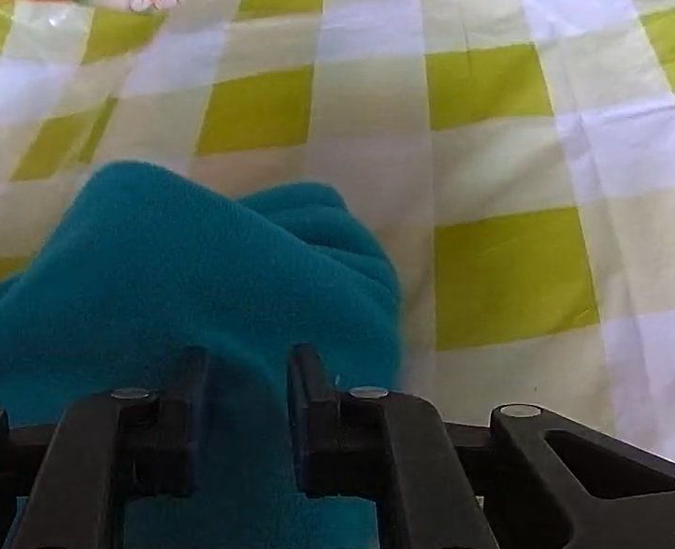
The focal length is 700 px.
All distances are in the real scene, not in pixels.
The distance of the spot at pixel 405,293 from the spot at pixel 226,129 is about 13.5 cm.
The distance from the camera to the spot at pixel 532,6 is 33.2 cm.
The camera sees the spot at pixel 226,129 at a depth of 32.3 cm.
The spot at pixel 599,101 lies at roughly 27.7 cm from the camera.
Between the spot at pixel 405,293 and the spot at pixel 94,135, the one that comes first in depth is the spot at pixel 405,293.
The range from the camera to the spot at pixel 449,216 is 25.9 cm.
